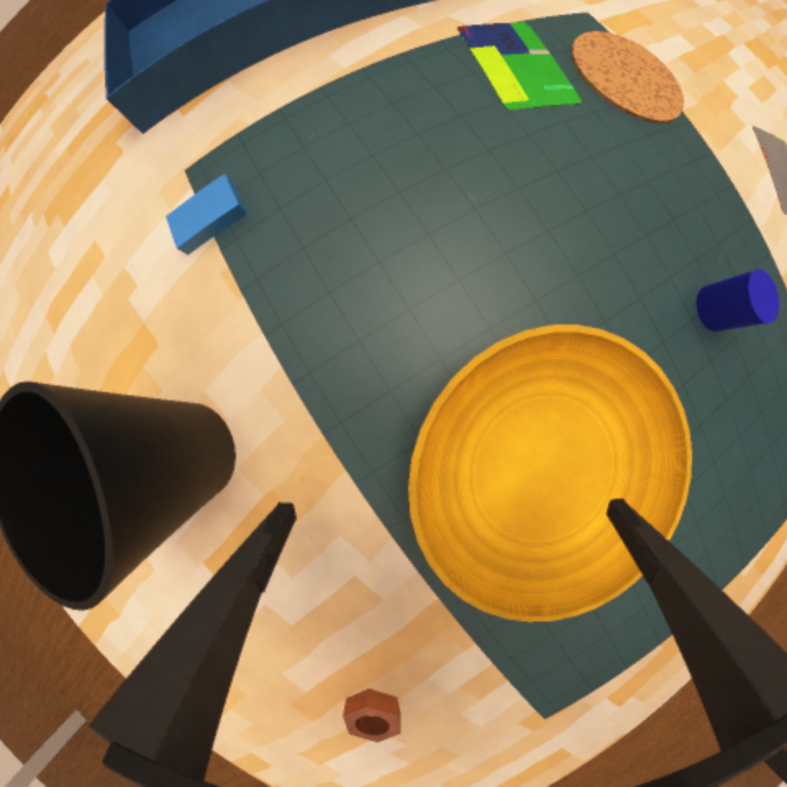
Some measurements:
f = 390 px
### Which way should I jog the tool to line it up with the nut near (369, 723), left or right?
The nut near (369, 723)? left.

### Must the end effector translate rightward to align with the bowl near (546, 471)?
Yes.

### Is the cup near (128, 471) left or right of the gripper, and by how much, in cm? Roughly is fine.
9 cm to the left or so.

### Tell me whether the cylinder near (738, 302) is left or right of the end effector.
For the cylinder near (738, 302), it's right.

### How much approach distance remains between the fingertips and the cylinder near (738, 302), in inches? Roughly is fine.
That'd be 2 in.

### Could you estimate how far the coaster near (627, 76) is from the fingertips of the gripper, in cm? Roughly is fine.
Approximately 29 cm.

